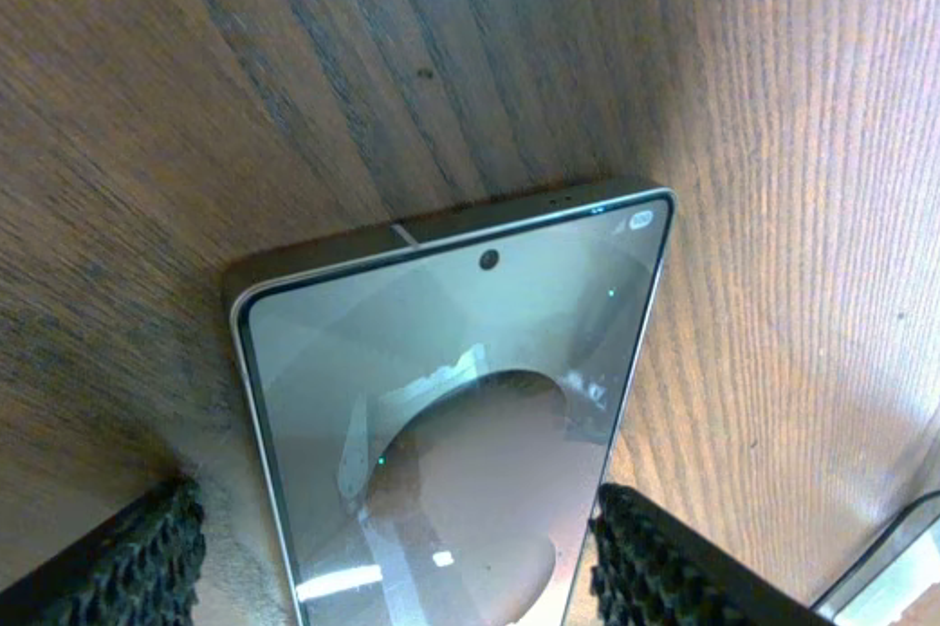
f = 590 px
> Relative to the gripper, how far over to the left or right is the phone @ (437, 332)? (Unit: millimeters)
With respect to the gripper tips, the lateral displacement of the phone is 5 mm to the right.
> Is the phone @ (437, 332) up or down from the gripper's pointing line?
In the tool frame, pointing straight at the phone @ (437, 332) requires the gripper to move up.
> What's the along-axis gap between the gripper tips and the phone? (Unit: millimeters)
Counting only the direction the gripper points, the phone is ahead of the jaw tips by 13 mm.
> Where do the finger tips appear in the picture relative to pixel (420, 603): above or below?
In the picture, the finger tips are above pixel (420, 603).
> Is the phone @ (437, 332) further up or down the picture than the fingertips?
The phone @ (437, 332) is further up in the picture.
